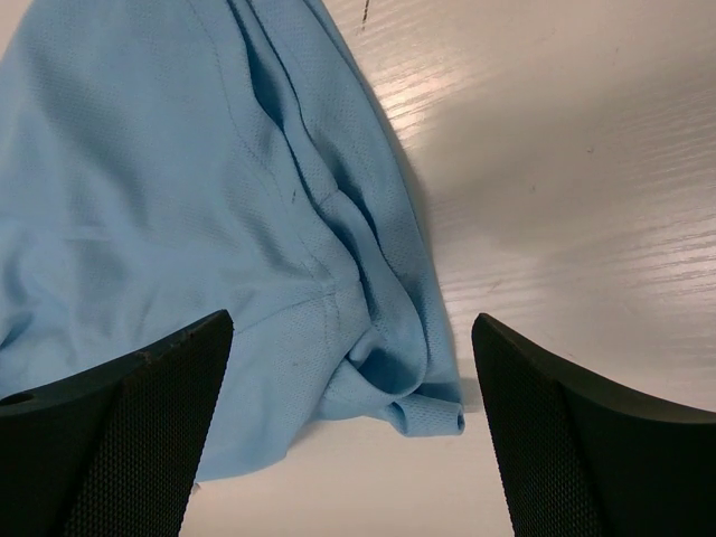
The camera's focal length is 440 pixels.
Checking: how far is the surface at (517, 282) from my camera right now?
0.176 m
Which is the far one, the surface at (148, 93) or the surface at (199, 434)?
The surface at (148, 93)
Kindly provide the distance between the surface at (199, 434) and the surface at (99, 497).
0.045 m
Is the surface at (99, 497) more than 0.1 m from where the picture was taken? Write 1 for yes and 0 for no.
0
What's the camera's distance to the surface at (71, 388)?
0.082 m
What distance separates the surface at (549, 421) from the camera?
0.085 m
